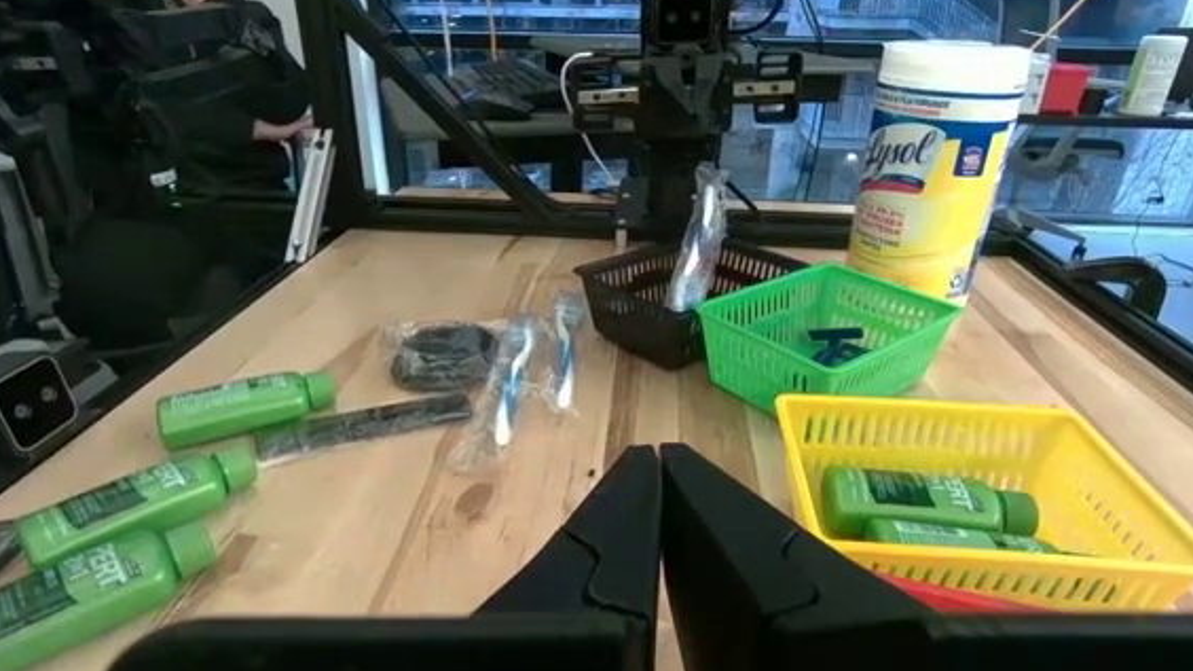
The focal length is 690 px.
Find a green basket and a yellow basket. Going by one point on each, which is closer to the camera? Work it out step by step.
Green basket: pixel (826, 288), depth ≈ 53.2 cm
Yellow basket: pixel (1033, 451), depth ≈ 35.2 cm
Compare the depths: 35.2 < 53.2
Closer: yellow basket
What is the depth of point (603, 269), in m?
0.55
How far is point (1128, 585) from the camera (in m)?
0.27
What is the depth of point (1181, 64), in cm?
217.5
